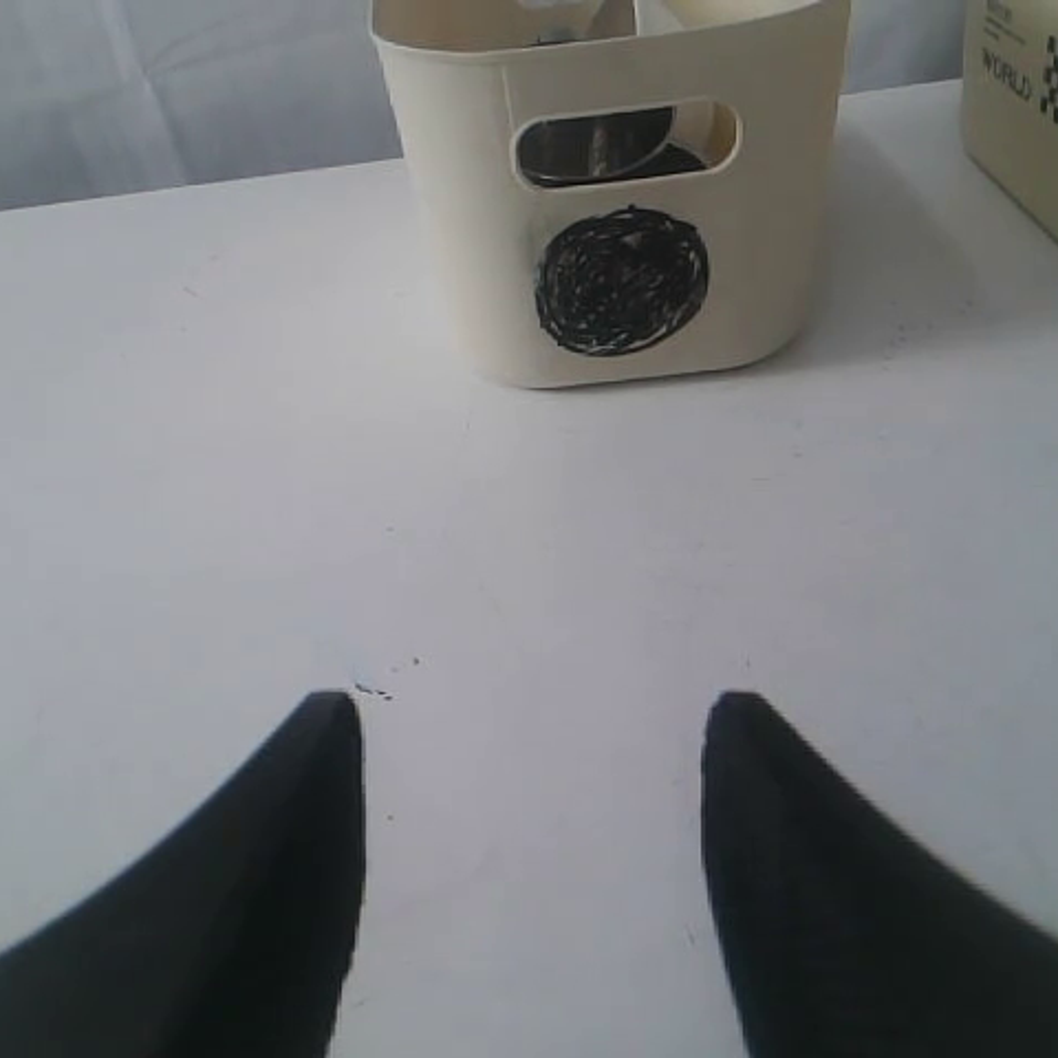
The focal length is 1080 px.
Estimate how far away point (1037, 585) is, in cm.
32.5
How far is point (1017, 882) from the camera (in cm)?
24.8
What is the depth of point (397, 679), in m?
0.322
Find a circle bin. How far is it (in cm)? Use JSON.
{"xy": [611, 201], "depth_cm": 36.3}
